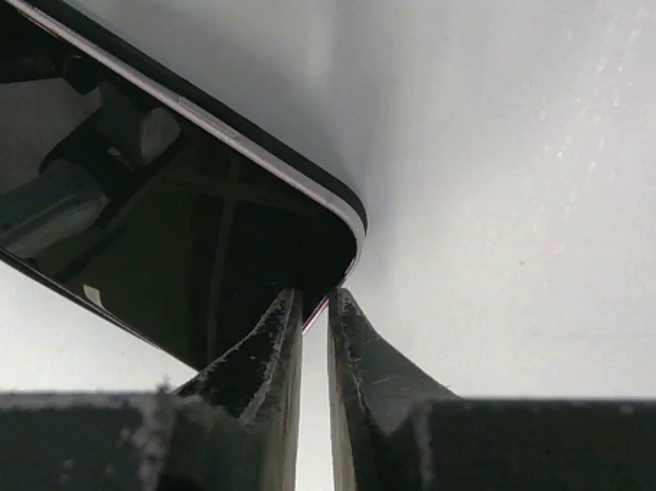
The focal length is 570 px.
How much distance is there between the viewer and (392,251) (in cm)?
16.0

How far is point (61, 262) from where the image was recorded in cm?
16.4

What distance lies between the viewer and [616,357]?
16.5 cm

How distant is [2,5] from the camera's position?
0.131 m

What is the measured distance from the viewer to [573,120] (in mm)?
137

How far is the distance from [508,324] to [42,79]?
144 millimetres

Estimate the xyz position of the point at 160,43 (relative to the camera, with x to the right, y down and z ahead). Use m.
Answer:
(-0.044, -0.053, 0.143)

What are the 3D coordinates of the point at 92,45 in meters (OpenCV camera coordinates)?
(-0.058, -0.049, 0.133)

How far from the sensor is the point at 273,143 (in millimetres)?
148

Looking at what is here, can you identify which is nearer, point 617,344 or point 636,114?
point 636,114

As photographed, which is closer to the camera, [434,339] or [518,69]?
[518,69]

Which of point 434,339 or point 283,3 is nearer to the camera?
point 283,3

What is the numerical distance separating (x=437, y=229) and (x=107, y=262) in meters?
0.096

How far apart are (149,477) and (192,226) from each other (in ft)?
0.407

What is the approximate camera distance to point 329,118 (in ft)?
0.477

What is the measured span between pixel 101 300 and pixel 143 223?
1.27 inches

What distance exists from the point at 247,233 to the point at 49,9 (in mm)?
74

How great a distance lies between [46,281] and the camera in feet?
0.553

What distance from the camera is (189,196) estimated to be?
14.8 centimetres

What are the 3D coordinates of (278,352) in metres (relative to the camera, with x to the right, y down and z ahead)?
(-0.009, 0.018, 0.097)

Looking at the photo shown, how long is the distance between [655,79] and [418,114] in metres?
0.055
